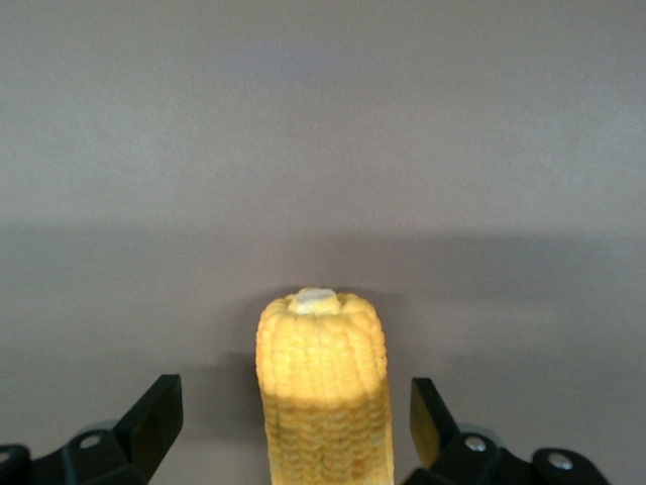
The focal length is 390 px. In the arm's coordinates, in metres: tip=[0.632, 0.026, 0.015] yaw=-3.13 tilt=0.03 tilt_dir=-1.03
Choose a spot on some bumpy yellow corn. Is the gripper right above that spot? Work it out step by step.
Bumpy yellow corn: at (323, 394)
Where the gripper would land: (299, 386)
Error right in the image ~ 0.010 m
Error up in the image ~ 0.009 m (measured parallel to the ground, though from here the point appears below the landing spot)
Image right, in the arm's axes = (cos(yaw), sin(yaw)) = (cos(-3.13), sin(-3.13)) = (-1.000, -0.012)
Image up, in the arm's axes = (-sin(yaw), cos(yaw)) = (0.012, -1.000)
Move = error right * image right + error up * image up = 0.010 * (-1.000, -0.012) + 0.009 * (0.012, -1.000) = (-0.010, -0.009) m
Target = tip + move = (0.632, 0.026) + (-0.010, -0.009) = (0.622, 0.017) m
Length of the move = sqrt((-0.010)**2 + (-0.009)**2) = 0.013 m
Lined up (within 0.02 m)? 0.013 < 0.02, so yes
